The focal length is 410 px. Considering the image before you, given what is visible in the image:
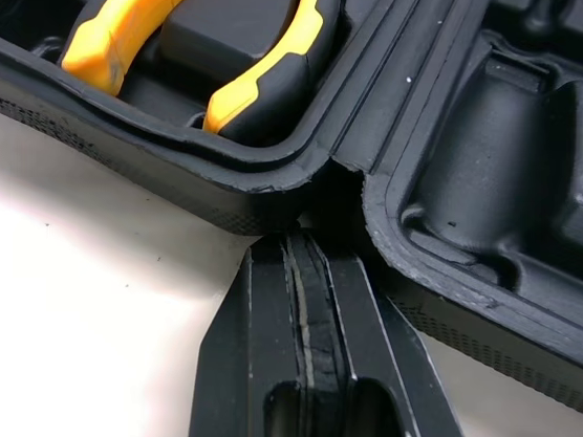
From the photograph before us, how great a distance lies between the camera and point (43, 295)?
0.090 metres

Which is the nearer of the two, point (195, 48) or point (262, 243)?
point (262, 243)

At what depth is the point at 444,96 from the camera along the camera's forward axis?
8.8cm

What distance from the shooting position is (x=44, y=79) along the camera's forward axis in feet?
0.242

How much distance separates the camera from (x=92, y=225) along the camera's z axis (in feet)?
0.321

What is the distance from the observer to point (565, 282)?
87 millimetres

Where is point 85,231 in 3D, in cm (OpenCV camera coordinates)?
(-5.0, 0.3, 9.7)

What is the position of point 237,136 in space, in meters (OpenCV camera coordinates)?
(-0.011, -0.016, 0.080)

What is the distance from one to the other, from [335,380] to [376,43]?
7.2 centimetres

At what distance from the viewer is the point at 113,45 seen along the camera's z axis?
0.281ft

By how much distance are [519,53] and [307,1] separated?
0.238 ft

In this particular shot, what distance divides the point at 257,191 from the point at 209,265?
3.3 centimetres

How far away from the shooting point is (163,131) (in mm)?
71

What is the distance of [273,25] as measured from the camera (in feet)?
0.324

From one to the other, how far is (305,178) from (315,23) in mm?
42

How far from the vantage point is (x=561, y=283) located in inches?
3.42

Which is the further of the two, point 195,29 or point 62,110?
point 195,29

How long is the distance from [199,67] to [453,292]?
75 millimetres

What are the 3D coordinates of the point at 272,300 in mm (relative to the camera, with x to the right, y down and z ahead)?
(-3, 12, 62)

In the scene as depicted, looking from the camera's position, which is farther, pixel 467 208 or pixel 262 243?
pixel 467 208

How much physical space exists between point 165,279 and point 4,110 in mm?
59
